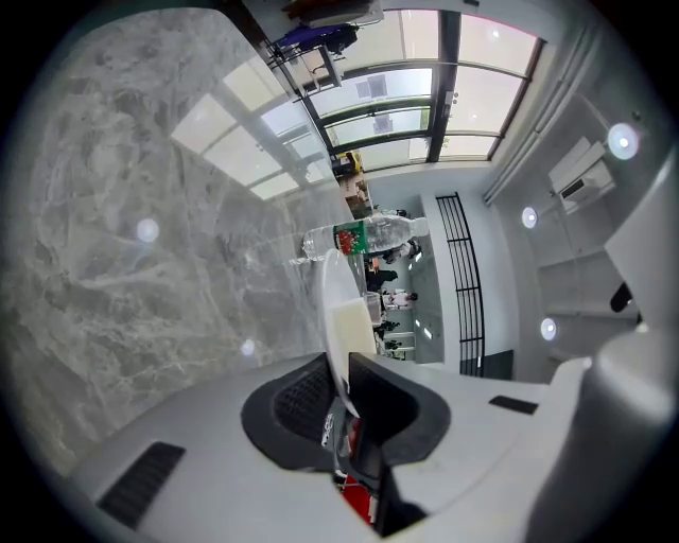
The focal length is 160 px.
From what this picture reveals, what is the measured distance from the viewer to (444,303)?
3912mm

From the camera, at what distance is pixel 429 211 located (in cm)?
432.7

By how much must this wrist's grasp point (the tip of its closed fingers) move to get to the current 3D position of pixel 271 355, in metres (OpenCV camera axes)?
(-0.109, 0.067, 0.090)

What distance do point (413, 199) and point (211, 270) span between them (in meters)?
5.667

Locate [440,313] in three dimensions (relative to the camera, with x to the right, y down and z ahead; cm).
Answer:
(273.9, 118.1, 397.8)

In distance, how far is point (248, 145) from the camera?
191 mm

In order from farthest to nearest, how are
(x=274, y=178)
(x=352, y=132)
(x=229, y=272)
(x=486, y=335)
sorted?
(x=486, y=335) > (x=352, y=132) > (x=274, y=178) > (x=229, y=272)

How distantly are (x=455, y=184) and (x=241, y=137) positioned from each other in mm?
5576

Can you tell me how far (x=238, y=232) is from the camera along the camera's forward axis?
0.178 meters

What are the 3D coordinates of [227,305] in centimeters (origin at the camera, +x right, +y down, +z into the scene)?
(-12.6, 3.8, 15.2)

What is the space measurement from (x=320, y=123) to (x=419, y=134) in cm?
216.7

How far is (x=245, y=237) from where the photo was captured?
0.623 ft

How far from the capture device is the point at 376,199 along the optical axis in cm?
469.1

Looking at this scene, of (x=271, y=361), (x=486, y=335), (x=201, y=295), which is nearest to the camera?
(x=201, y=295)

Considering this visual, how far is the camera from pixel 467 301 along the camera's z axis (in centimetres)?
378.9

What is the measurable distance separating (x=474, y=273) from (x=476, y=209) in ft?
6.733

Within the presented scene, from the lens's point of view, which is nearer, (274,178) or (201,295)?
(201,295)

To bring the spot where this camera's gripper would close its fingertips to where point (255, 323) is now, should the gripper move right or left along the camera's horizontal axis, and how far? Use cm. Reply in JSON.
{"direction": "left", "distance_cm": 12.0}

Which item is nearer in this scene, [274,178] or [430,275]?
[274,178]

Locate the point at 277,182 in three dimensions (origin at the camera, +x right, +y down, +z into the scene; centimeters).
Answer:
(-12.2, -16.5, 26.5)

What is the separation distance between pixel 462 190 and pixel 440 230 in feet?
5.376

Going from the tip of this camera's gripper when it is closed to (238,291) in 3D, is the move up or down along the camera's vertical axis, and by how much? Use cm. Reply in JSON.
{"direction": "up", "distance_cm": 3.0}

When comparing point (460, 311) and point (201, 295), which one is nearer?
point (201, 295)

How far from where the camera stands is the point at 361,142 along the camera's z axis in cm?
301.8

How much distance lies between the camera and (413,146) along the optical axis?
312.9cm

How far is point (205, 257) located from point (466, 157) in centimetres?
550.8

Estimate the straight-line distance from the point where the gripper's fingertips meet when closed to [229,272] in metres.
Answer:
0.156
